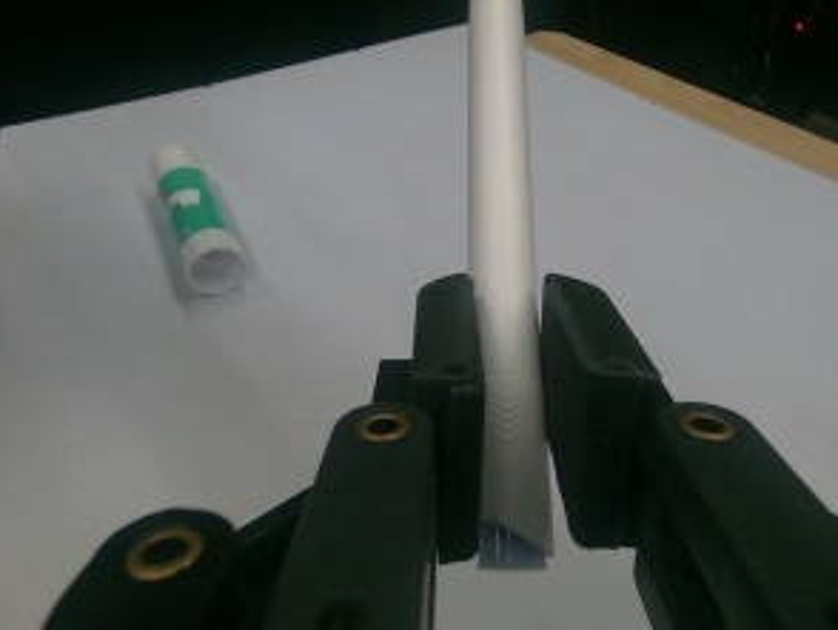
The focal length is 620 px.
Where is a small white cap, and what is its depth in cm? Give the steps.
Location: (215, 257)
Edges: (204, 233), (223, 292)
Apparent size = sqrt((223 - 204)^2 + (292 - 233)^2) = 62 px
True size ≈ 2.7 cm
Distance = focal length * true size / apparent size = 620 * 2.7 / 62 = 27.0 cm
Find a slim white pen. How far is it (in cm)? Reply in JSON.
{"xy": [517, 505], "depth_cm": 8.3}
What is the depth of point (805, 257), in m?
0.31
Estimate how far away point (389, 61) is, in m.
0.48
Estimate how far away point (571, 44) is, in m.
0.58
